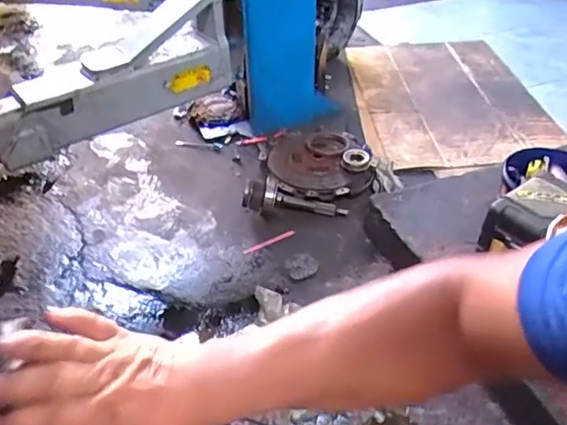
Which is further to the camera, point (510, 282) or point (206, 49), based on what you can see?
point (206, 49)

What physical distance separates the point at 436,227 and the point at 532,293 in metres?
0.74

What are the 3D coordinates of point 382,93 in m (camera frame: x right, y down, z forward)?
(0.315, -0.380, 1.670)

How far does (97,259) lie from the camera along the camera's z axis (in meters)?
1.14

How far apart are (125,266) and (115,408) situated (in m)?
0.80

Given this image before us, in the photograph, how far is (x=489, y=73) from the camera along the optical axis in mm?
1656

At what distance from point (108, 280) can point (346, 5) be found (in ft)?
4.11

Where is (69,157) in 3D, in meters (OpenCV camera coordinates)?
(-0.569, -0.146, 1.406)

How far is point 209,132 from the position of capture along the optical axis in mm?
1467

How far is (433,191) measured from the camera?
1158mm

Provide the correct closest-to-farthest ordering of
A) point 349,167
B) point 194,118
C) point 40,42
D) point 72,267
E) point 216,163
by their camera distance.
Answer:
point 72,267
point 349,167
point 216,163
point 194,118
point 40,42

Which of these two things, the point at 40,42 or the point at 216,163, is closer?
the point at 216,163

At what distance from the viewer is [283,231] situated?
1182 mm

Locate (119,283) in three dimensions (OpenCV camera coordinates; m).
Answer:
(-0.335, 0.144, 1.088)

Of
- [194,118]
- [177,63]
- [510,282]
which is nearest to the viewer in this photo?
[510,282]

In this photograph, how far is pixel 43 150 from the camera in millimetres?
912

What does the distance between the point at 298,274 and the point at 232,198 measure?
0.29m

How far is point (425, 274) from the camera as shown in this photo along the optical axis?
15.99 inches

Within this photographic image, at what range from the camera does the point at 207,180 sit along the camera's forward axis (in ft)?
4.43

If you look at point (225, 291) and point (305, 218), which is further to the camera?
point (305, 218)

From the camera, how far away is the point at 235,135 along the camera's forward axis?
1.46m

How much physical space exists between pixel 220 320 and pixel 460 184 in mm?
604

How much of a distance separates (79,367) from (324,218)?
0.88 metres
